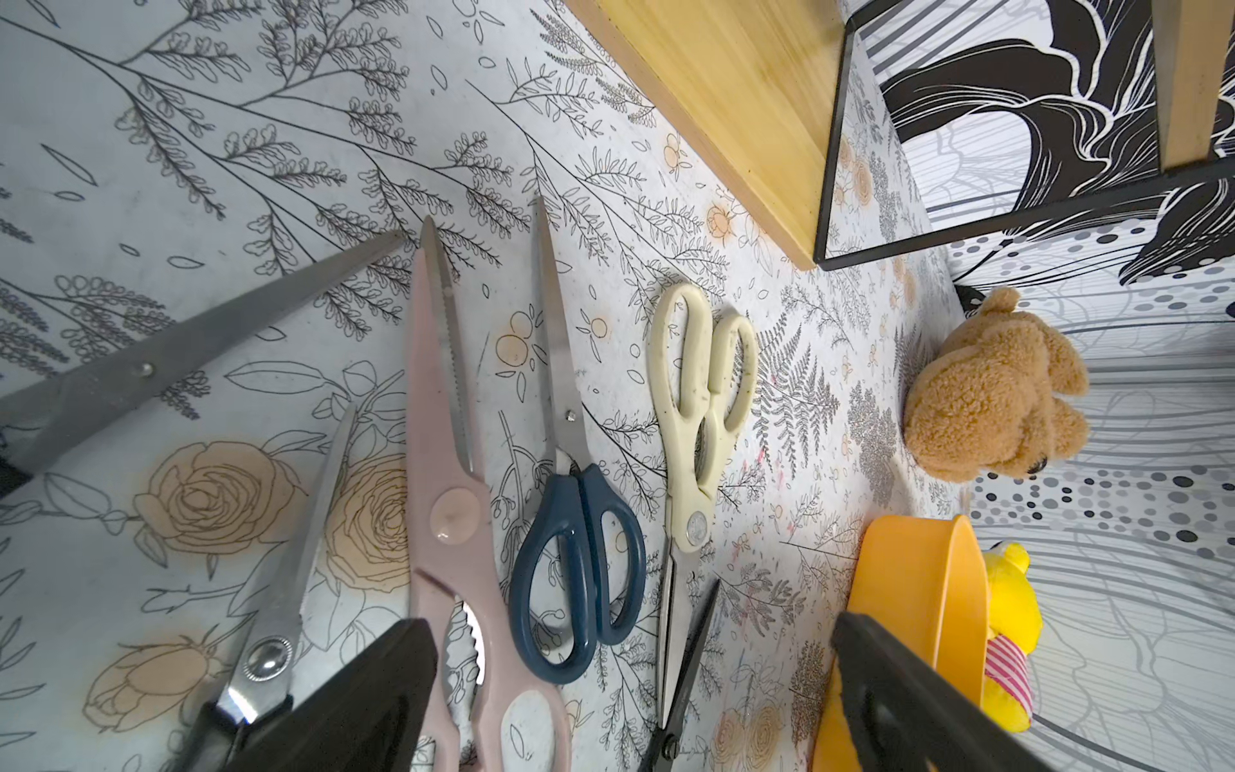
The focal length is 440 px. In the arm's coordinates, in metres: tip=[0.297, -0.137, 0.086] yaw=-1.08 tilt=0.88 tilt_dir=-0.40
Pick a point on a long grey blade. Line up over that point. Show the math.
Long grey blade: pixel (435, 255)
Going straight down, the gripper lands at: (485, 557)
Gap right in the image ~ -0.017 m
Gap up in the image ~ 0.092 m
Image right, in the arm's axes = (cos(yaw), sin(yaw)) = (cos(-1.08), sin(-1.08)) = (0.471, -0.882)
Image up, in the arm's axes = (-sin(yaw), cos(yaw)) = (0.882, 0.471)
Move = gap right * image right + gap up * image up = -0.017 * (0.471, -0.882) + 0.092 * (0.882, 0.471) = (0.073, 0.058) m
New position = tip + move = (0.297, -0.137) + (0.073, 0.058) = (0.370, -0.079) m
Distance to move = sqrt(0.073**2 + 0.058**2) = 0.093 m
Already lined up (within 0.02 m)? 0.093 >= 0.02, so no
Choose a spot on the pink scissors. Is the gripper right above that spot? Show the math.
Pink scissors: pixel (448, 491)
Going straight down, the gripper lands at: (485, 557)
Gap right in the image ~ -0.013 m
Gap up in the image ~ 0.022 m
Image right, in the arm's axes = (cos(yaw), sin(yaw)) = (cos(-1.08), sin(-1.08)) = (0.471, -0.882)
Image up, in the arm's axes = (-sin(yaw), cos(yaw)) = (0.882, 0.471)
Move = gap right * image right + gap up * image up = -0.013 * (0.471, -0.882) + 0.022 * (0.882, 0.471) = (0.013, 0.022) m
New position = tip + move = (0.297, -0.137) + (0.013, 0.022) = (0.310, -0.115) m
Distance to move = sqrt(0.013**2 + 0.022**2) = 0.026 m
Lined up (within 0.02 m)? 0.026 >= 0.02, so no
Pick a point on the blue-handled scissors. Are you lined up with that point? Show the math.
Blue-handled scissors: pixel (581, 496)
Going straight down, the gripper lands at: (485, 557)
Gap right in the image ~ 0.038 m
Gap up in the image ~ 0.014 m
Image right, in the arm's axes = (cos(yaw), sin(yaw)) = (cos(-1.08), sin(-1.08)) = (0.471, -0.882)
Image up, in the arm's axes = (-sin(yaw), cos(yaw)) = (0.882, 0.471)
Move = gap right * image right + gap up * image up = 0.038 * (0.471, -0.882) + 0.014 * (0.882, 0.471) = (0.030, -0.027) m
New position = tip + move = (0.297, -0.137) + (0.030, -0.027) = (0.327, -0.164) m
Distance to move = sqrt(0.030**2 + (-0.027)**2) = 0.040 m
Lined up (within 0.02 m)? 0.040 >= 0.02, so no
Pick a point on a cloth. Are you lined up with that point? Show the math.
Cloth: pixel (220, 137)
Going straight down, the gripper lands at: (485, 557)
Gap right in the image ~ -0.067 m
Gap up in the image ~ 0.111 m
Image right, in the arm's axes = (cos(yaw), sin(yaw)) = (cos(-1.08), sin(-1.08)) = (0.471, -0.882)
Image up, in the arm's axes = (-sin(yaw), cos(yaw)) = (0.882, 0.471)
Move = gap right * image right + gap up * image up = -0.067 * (0.471, -0.882) + 0.111 * (0.882, 0.471) = (0.066, 0.111) m
New position = tip + move = (0.297, -0.137) + (0.066, 0.111) = (0.363, -0.026) m
Distance to move = sqrt(0.066**2 + 0.111**2) = 0.129 m
Lined up (within 0.02 m)? 0.129 >= 0.02, so no
